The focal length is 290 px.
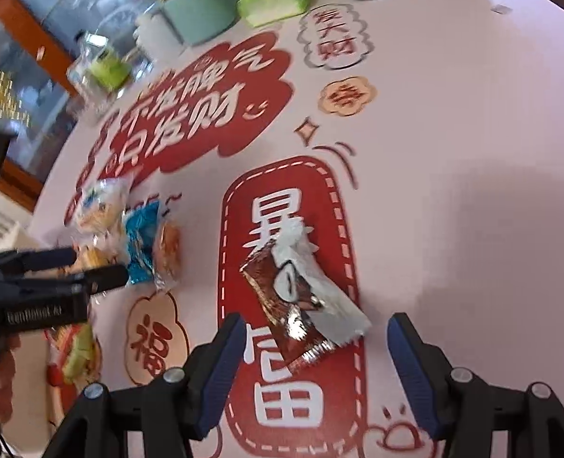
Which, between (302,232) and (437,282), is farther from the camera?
(302,232)

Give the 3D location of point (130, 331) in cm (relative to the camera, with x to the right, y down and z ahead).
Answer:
(-13.1, 8.5, 21.3)

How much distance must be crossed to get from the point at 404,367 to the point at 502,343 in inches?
2.86

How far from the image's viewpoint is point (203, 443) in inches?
5.81

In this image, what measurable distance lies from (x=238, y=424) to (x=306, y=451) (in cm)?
4.5

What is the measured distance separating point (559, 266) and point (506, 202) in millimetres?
53

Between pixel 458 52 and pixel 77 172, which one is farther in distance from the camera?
pixel 77 172

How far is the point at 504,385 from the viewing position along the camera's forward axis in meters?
0.098

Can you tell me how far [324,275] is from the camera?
0.505 feet

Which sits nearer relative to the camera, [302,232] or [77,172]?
[302,232]

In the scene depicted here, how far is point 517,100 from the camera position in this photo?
16.1 cm

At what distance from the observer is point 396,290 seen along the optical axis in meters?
0.146

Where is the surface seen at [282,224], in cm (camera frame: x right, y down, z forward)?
(0.0, -0.3, 19.5)

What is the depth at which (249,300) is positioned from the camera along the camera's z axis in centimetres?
18.0

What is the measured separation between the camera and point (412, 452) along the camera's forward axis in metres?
0.103

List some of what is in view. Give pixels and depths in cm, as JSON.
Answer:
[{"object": "pink printed tablecloth", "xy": [505, 128], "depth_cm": 15.6}, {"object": "brown-and-silver foil snack bar", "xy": [303, 295], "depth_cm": 14.7}]

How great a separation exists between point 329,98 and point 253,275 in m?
0.167

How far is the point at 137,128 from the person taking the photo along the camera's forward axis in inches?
15.13
